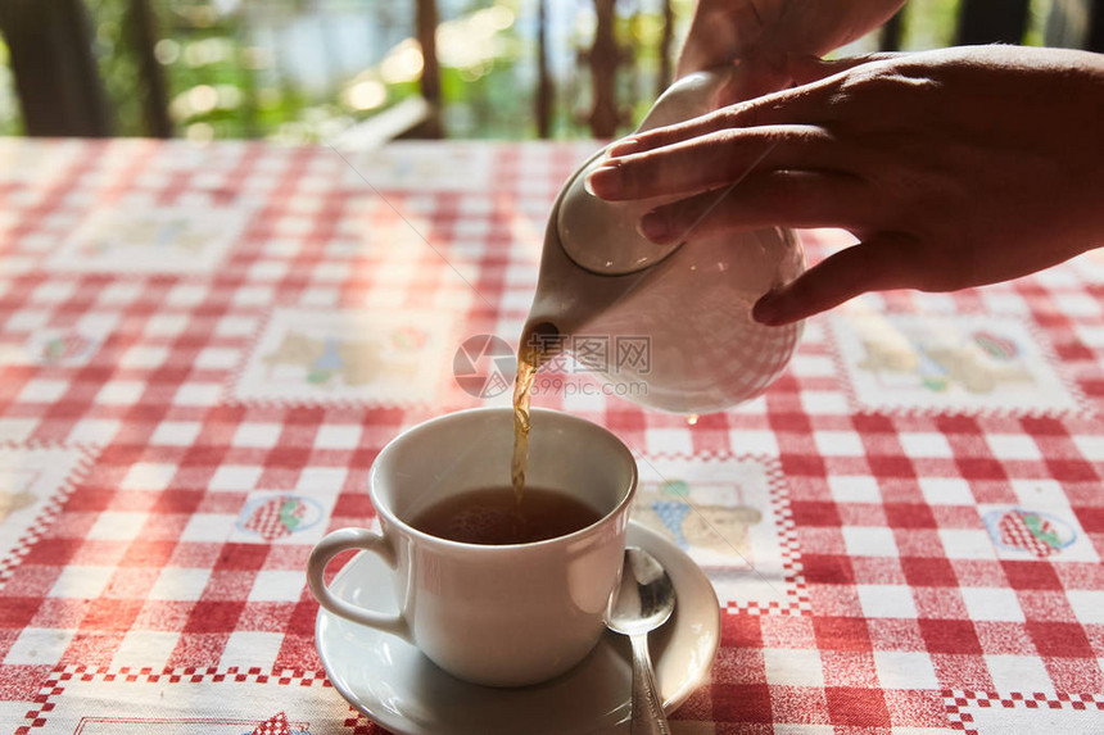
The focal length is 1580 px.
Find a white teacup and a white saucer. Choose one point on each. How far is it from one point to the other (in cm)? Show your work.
White teacup: at (492, 580), depth: about 55.0 cm
White saucer: at (503, 711), depth: about 56.3 cm
Gap across the image: about 4.9 cm
Depth gap = 56.3 - 55.0 = 1.3 cm
Straight-line distance = sqrt(gap across the image^2 + depth gap^2) = sqrt(4.9^2 + 1.3^2) = 5.1 cm
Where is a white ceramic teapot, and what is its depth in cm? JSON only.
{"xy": [663, 290], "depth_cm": 58.4}
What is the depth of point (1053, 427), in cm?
75.3
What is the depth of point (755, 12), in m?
0.71
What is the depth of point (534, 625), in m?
0.56
